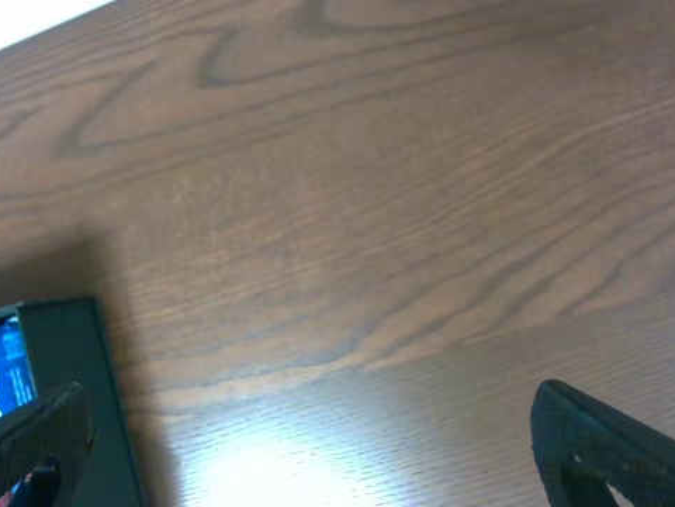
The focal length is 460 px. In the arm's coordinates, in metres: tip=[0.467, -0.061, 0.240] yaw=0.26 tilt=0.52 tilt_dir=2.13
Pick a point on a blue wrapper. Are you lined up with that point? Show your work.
Blue wrapper: at (6, 364)
Spot straight below the gripper: (362, 320)
Error right in the image ~ -0.239 m
Error up in the image ~ -0.028 m
Image right, in the arm's axes = (cos(yaw), sin(yaw)) = (cos(0.26), sin(0.26)) = (0.966, 0.257)
Image up, in the arm's axes = (-sin(yaw), cos(yaw)) = (-0.257, 0.966)
Move = error right * image right + error up * image up = -0.239 * (0.966, 0.257) + (-0.028) * (-0.257, 0.966) = (-0.224, -0.088) m
Goal = tip + move = (0.467, -0.061) + (-0.224, -0.088) = (0.243, -0.149) m
Distance to move = sqrt((-0.224)**2 + (-0.088)**2) = 0.241 m
Lined up (within 0.02 m)? 0.241 >= 0.02, so no
